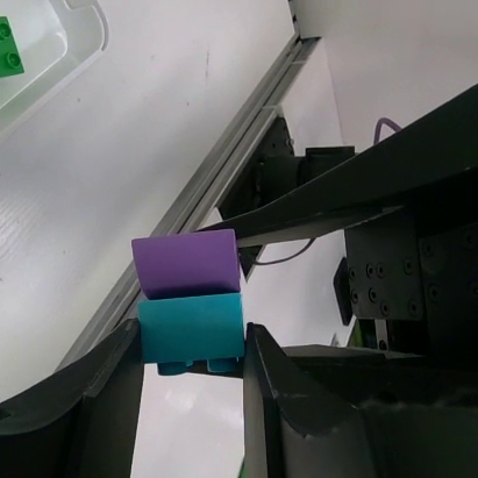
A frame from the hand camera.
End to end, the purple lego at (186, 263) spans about 3.2 centimeters.
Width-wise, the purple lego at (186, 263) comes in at 2.0 centimeters.
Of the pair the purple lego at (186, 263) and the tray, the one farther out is the tray.
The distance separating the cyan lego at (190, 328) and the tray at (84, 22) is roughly 26.8 centimeters.
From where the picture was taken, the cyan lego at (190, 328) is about 13.9 centimeters away.
